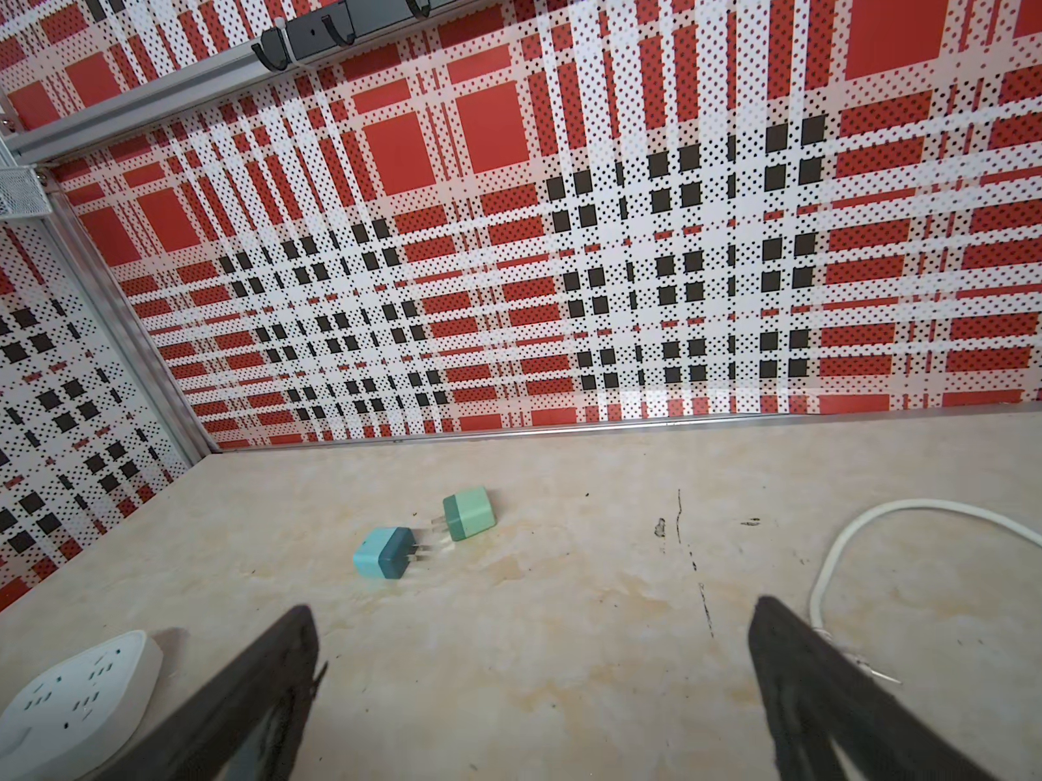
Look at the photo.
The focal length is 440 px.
Is the teal plug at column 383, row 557 thinner than 9.6 cm across? Write 1 for yes and 0 for no.
1
Assuming the teal plug stays put, should the white power strip be carried down or up in the picture to reach it?
Up
which way does the teal plug need to move to get to the white power strip? left or right?
Left
